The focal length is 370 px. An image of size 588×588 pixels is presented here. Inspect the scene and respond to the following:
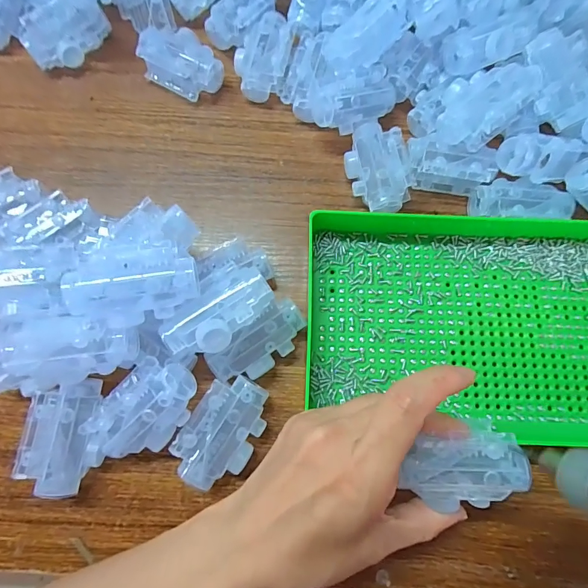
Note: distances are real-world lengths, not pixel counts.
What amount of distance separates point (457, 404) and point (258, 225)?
194mm

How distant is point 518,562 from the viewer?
237 mm

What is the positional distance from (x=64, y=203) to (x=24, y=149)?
8.2cm

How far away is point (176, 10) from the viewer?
32.1 centimetres

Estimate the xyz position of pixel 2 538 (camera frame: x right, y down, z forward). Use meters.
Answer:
(-0.185, 0.155, 0.235)

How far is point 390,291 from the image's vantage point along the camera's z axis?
10.57 inches

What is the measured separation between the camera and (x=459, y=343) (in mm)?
260

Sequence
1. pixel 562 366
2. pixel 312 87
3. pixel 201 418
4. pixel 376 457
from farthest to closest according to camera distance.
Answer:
pixel 312 87
pixel 562 366
pixel 201 418
pixel 376 457

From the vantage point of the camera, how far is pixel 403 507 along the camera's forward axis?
202 millimetres

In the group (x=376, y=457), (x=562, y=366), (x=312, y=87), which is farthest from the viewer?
(x=312, y=87)

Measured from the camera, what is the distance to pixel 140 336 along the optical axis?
23.9 cm

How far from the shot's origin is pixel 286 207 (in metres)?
0.297

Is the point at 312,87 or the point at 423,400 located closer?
the point at 423,400

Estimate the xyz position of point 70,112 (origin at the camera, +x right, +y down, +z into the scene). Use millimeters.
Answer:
(-187, -152, 310)

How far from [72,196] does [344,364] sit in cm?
24.4

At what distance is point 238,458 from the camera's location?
23.4 centimetres

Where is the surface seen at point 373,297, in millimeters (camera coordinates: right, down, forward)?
(58, 2, 267)

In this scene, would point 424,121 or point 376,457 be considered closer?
point 376,457

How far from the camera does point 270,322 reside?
24.5 centimetres

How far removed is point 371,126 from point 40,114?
0.274 metres

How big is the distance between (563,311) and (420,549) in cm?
19.1

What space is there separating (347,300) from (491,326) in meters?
0.103

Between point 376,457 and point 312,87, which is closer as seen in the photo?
point 376,457
